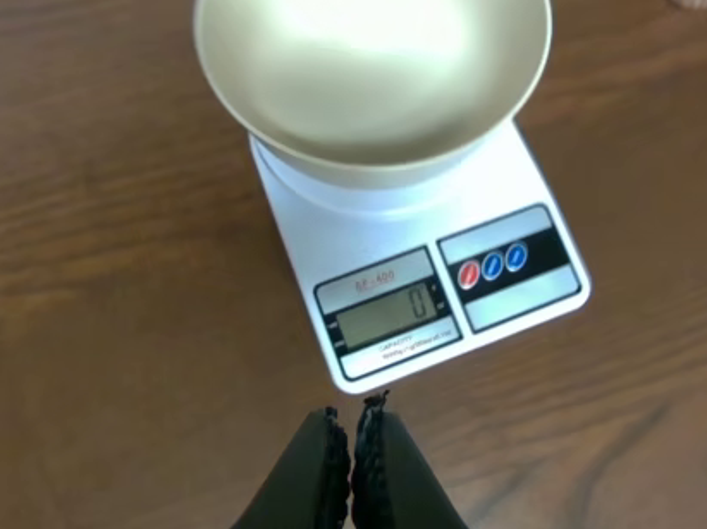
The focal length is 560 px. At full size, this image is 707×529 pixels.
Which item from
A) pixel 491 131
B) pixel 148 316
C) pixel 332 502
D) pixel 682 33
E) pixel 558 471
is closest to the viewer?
pixel 332 502

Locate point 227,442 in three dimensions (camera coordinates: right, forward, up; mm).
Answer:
(-68, 303, -95)

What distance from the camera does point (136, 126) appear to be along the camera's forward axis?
1.173 feet

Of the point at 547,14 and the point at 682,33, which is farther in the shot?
the point at 682,33

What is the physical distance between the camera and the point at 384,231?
310 millimetres

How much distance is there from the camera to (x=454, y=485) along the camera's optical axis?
295 mm

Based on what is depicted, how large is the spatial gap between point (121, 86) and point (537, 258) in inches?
11.27

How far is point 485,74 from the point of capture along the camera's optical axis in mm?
302

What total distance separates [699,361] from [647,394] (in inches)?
1.41

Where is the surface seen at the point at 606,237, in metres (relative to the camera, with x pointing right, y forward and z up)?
(0.150, 0.331, 0.016)

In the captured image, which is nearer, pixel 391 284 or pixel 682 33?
pixel 391 284

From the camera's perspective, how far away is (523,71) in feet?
0.836

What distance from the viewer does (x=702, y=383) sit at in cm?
30.6

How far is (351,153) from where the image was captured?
0.305 metres

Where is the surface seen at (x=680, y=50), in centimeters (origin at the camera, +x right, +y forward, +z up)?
(21.8, 36.6, 14.3)

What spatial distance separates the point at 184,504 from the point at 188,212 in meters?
0.164

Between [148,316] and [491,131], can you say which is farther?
[148,316]

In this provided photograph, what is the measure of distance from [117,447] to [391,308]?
0.543ft

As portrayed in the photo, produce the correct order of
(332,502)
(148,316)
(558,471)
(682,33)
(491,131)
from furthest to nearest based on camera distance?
(682,33) > (148,316) > (558,471) > (491,131) > (332,502)

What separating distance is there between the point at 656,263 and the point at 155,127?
319 mm

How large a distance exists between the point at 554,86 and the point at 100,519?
36.8 centimetres

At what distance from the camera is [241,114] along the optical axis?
0.247 meters

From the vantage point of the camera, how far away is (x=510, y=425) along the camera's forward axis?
0.302 metres
